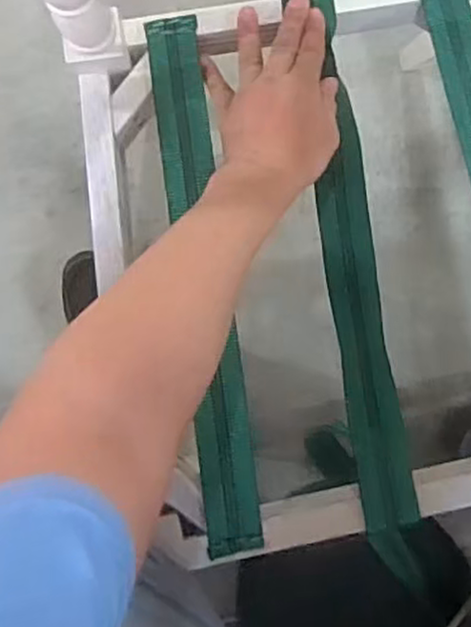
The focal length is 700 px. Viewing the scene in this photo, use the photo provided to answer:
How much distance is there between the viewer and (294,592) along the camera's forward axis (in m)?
0.95

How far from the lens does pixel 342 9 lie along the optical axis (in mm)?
599

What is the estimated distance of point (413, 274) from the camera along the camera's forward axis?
1.04 m

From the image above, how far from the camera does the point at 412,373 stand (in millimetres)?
1044

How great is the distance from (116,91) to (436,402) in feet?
2.19

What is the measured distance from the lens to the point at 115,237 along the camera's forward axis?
1.987ft

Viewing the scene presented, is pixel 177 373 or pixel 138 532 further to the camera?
pixel 177 373

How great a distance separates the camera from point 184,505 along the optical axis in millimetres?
604

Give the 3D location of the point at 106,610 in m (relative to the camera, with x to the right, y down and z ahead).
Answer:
(-0.050, 0.119, 0.314)

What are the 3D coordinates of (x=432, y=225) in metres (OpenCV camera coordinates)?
(0.297, -0.133, 1.017)

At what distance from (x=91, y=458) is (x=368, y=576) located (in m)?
0.67

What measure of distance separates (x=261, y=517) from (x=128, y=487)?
0.24m

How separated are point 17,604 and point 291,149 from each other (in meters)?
0.35

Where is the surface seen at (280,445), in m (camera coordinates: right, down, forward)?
(0.071, 0.192, 1.070)

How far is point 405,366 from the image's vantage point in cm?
104.8

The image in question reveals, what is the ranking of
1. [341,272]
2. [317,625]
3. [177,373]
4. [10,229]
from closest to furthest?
[177,373] < [341,272] < [317,625] < [10,229]

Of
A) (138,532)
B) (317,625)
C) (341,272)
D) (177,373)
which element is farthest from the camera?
(317,625)

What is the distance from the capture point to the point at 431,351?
1.03 metres

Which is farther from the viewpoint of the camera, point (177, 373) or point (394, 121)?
point (394, 121)

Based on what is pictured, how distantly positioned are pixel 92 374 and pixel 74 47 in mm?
312

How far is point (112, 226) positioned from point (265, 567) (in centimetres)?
55.2

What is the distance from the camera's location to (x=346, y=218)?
0.60 meters

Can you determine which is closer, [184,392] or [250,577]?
[184,392]
